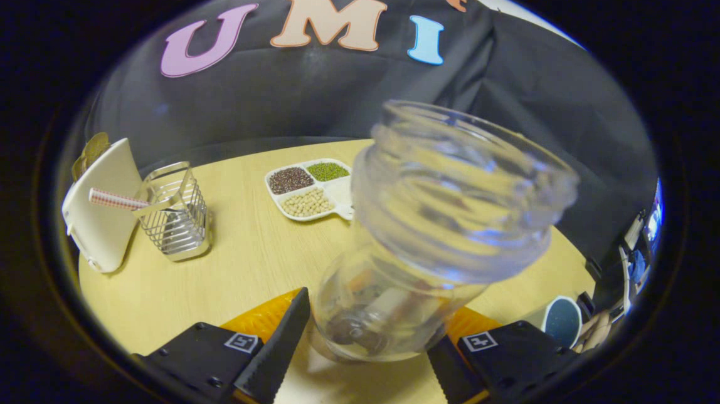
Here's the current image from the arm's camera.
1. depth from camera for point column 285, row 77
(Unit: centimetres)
About 44.2 centimetres from the camera.
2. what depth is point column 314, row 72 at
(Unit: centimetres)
46.8 centimetres from the camera.
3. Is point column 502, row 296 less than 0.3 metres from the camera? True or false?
true
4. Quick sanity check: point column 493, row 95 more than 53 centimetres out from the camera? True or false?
true
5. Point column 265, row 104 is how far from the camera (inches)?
Its depth is about 18.3 inches.
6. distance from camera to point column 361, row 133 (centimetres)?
Somewhere near 66.4 centimetres.
